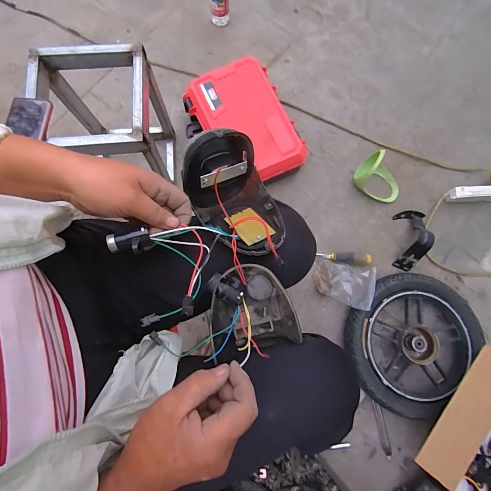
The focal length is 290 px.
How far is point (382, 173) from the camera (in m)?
0.771
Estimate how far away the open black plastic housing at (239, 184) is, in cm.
36.4
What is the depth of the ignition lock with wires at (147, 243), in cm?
31.5
